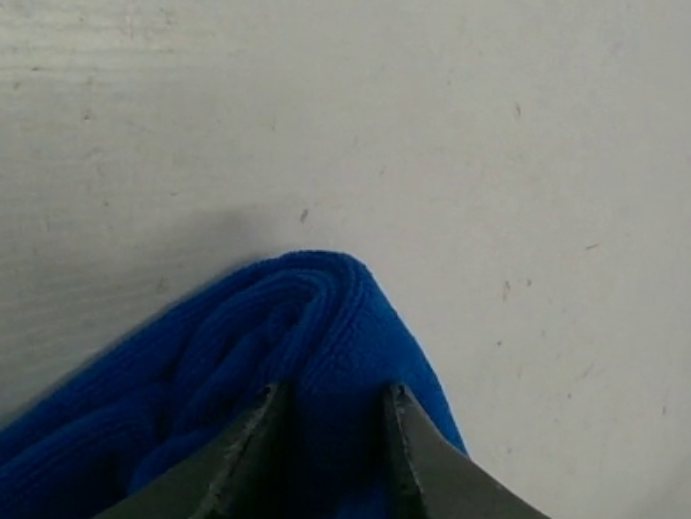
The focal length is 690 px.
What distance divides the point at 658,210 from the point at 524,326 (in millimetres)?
119

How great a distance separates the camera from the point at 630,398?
34.2cm

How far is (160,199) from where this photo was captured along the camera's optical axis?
0.516 feet

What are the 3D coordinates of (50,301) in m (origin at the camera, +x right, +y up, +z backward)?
(-0.061, -0.009, -0.144)

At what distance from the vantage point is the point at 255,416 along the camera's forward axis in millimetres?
121

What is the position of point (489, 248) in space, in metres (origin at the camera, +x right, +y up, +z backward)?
(0.051, 0.004, -0.243)

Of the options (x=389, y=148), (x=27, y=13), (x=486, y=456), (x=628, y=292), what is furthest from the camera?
(x=628, y=292)

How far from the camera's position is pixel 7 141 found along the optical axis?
0.13 meters

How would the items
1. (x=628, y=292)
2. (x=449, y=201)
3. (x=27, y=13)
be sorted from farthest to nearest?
(x=628, y=292)
(x=449, y=201)
(x=27, y=13)

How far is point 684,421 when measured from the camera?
15.76 inches

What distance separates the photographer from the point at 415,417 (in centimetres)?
11.8

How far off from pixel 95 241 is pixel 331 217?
0.217ft

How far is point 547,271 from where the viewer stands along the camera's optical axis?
10.66 inches

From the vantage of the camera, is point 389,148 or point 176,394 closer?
point 176,394

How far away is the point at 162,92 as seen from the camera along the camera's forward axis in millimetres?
154

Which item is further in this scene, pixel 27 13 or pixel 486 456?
pixel 486 456

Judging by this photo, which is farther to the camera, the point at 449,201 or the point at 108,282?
the point at 449,201

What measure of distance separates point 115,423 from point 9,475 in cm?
2.2

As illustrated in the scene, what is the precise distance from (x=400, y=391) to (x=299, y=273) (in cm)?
3.9

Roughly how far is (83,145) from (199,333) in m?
0.05

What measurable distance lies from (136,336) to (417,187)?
0.10 metres

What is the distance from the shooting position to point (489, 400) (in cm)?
25.6

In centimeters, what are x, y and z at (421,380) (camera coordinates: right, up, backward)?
(1.7, -2.8, -15.6)
